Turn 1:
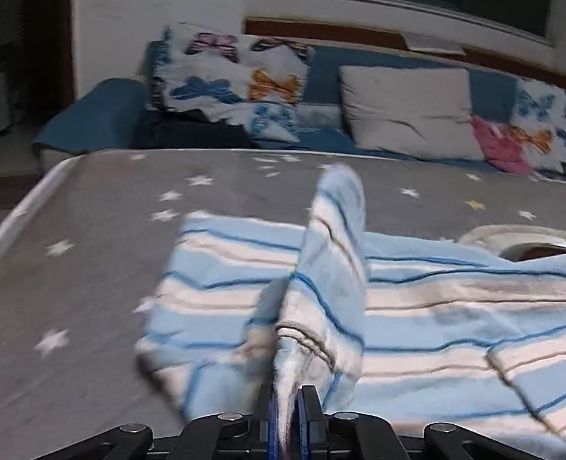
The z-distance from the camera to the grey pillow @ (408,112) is 1789 millimeters.
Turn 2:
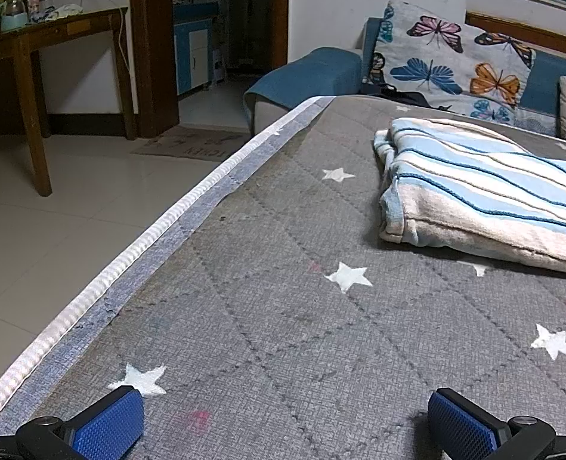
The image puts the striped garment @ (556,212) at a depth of 260 millimeters.
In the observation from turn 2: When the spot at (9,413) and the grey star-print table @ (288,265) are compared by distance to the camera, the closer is the spot at (9,413).
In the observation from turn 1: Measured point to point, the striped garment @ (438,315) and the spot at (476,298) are 38 millimeters apart.
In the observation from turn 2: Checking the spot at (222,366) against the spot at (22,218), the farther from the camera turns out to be the spot at (22,218).
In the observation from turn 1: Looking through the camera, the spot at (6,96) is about 2825 millimeters away.
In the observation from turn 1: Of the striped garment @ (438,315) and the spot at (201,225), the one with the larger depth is the spot at (201,225).
